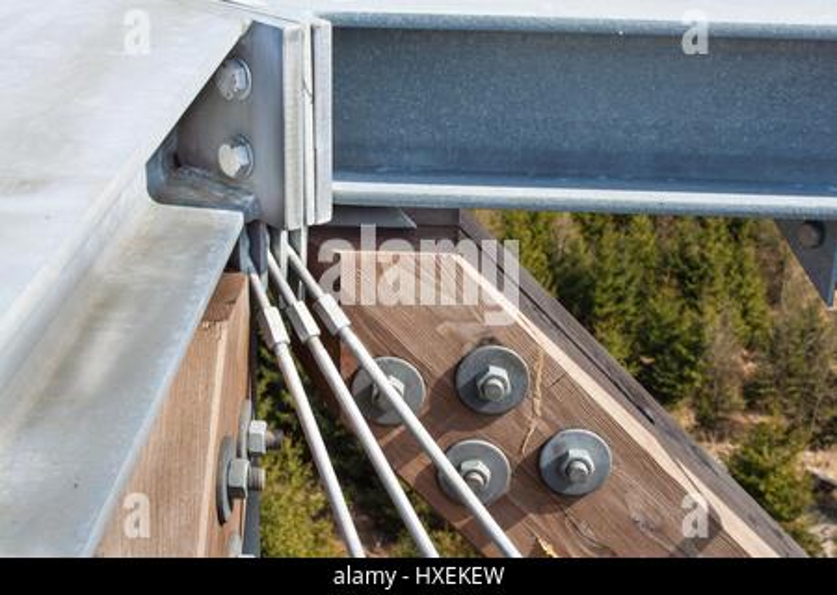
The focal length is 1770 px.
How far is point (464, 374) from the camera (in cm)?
161.3
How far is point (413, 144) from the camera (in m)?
1.54
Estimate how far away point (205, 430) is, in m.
1.31
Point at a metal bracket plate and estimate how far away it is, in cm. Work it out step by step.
Position in the image: (259, 123)
Opposite edges: (261, 23), (265, 220)
Span in pixels = sqrt((265 - 261)^2 + (220 - 23)^2) = 197 px
Physical span ≈ 16.1 cm
Depth = focal length * physical span / span in pixels = 1770 * 16.1 / 197 = 144.7 cm
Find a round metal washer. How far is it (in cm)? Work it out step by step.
Position in the image: (222, 478)
Opposite edges: (222, 523), (225, 436)
Span in pixels = sqrt((225 - 222)^2 + (523 - 436)^2) = 87 px
Physical span ≈ 6.8 cm
Depth = focal length * physical span / span in pixels = 1770 * 6.8 / 87 = 138.3 cm
